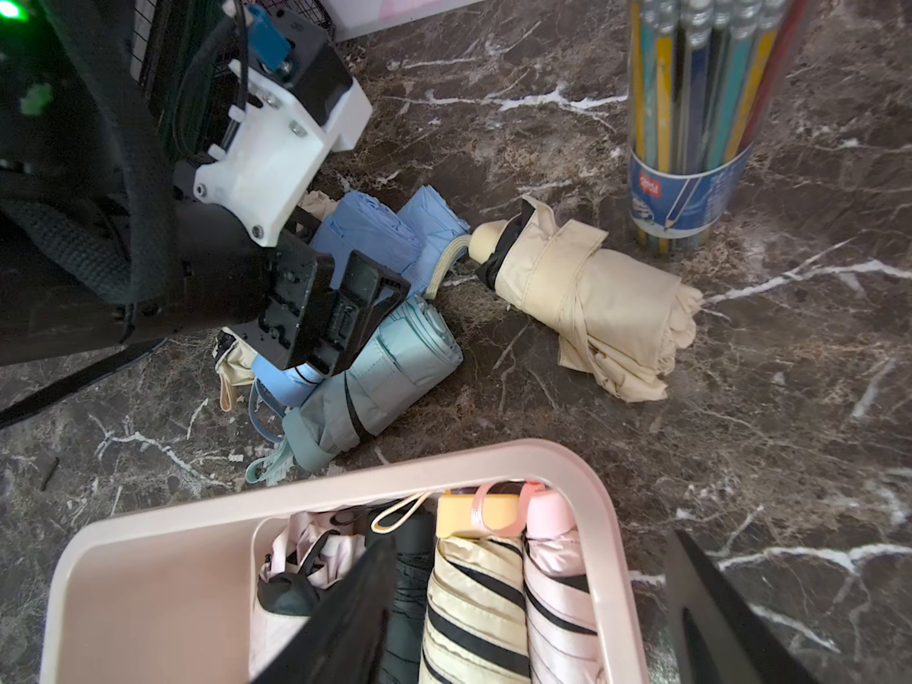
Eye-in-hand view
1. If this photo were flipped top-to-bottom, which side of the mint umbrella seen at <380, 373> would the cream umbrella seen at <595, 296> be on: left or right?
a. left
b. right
b
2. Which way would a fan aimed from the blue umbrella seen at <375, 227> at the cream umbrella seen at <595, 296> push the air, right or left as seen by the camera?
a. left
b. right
b
